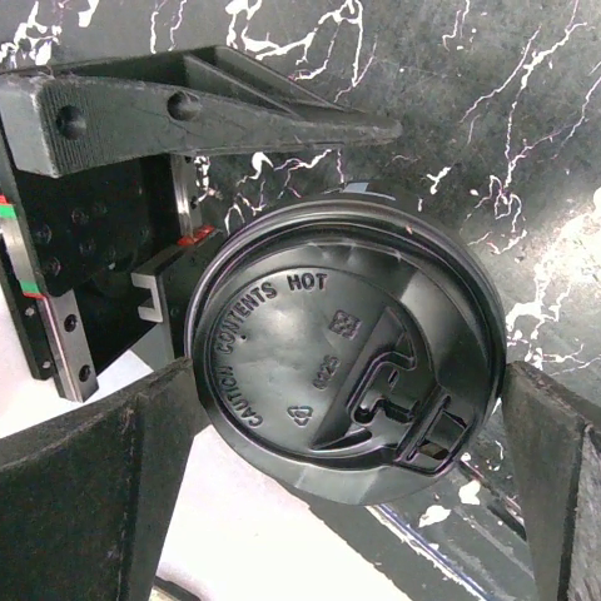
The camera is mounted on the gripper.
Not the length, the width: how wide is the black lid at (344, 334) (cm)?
Approx. 8.0 cm.

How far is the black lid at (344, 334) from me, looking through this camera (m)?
Approx. 0.137 m.

